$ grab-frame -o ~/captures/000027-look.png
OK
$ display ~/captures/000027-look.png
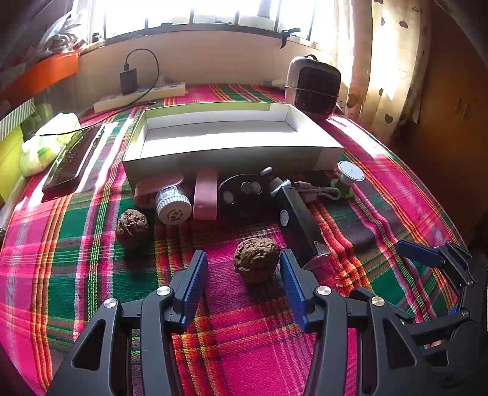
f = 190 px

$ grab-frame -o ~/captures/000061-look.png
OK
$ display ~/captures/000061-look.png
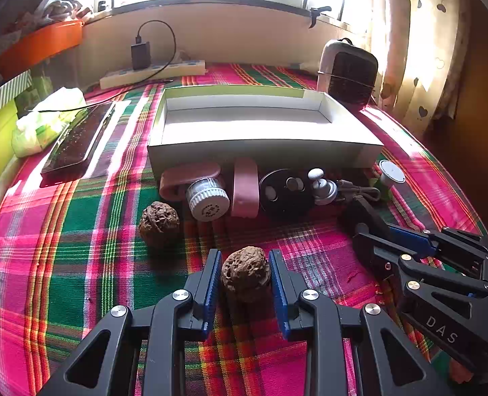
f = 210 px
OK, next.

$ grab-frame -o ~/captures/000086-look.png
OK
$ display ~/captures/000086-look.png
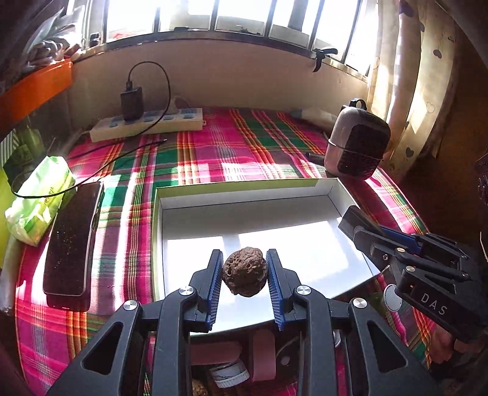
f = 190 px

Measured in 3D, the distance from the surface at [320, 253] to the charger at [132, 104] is 0.415 metres.
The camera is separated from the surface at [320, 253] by 0.201 metres.
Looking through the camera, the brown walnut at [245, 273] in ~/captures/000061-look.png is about 0.096 metres away.
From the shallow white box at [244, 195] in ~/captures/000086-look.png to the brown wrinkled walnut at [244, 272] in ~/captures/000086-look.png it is 0.136 metres.
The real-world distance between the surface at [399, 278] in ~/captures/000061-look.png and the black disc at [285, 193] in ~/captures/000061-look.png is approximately 0.098 metres.
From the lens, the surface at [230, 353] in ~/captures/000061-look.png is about 0.089 metres away.
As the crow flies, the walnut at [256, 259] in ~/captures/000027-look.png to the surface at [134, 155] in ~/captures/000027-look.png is 0.163 metres.
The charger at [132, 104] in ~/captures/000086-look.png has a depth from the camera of 0.288 metres.
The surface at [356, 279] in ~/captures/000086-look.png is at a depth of 0.182 metres.
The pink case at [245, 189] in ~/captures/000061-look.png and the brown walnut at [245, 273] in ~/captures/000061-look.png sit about 0.063 metres from each other.
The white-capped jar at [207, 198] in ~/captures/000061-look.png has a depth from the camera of 0.130 metres.
